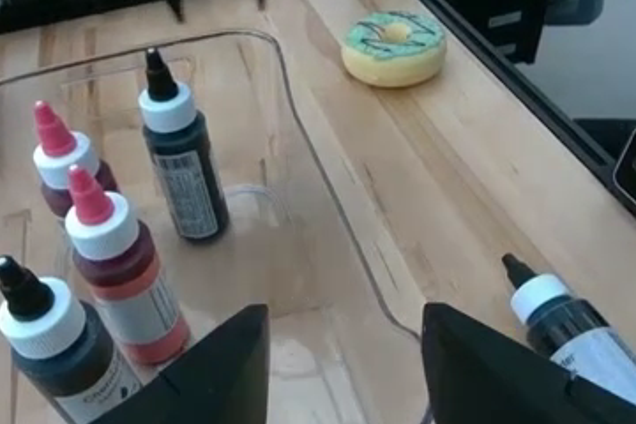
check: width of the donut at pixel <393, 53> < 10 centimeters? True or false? true
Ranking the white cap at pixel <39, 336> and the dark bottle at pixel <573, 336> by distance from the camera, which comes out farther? dark bottle
